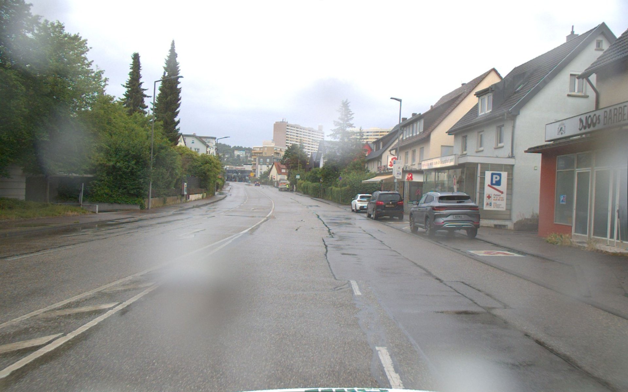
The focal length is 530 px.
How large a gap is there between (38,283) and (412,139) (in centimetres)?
4338

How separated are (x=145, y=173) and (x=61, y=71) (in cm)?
1364

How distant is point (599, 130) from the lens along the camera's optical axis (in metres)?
17.5

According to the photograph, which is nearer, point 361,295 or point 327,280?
point 361,295

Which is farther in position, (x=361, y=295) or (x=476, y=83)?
(x=476, y=83)

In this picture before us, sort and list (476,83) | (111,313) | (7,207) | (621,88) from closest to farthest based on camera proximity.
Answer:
1. (111,313)
2. (621,88)
3. (7,207)
4. (476,83)

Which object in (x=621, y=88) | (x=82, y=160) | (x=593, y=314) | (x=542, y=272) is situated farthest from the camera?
(x=82, y=160)

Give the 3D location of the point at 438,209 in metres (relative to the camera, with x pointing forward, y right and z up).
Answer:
(19.62, 4.42, -0.58)

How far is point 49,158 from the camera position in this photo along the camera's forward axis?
82.7 feet

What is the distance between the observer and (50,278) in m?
9.06

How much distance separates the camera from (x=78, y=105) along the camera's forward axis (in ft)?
88.4

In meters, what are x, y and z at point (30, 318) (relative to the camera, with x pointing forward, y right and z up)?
(6.36, -3.48, -1.44)

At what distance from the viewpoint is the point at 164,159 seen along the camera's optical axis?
3789cm

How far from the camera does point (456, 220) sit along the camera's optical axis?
63.9ft

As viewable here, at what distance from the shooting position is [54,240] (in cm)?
1516

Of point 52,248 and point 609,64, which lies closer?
point 52,248

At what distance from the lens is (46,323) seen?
6.14m

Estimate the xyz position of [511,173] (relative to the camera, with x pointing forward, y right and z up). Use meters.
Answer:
(28.09, 10.21, 1.00)

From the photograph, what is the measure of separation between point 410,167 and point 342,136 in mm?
29656

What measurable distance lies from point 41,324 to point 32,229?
13.9m

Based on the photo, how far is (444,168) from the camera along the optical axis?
35.9m

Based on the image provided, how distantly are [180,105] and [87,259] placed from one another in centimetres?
4757

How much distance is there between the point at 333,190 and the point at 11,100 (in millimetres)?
51308
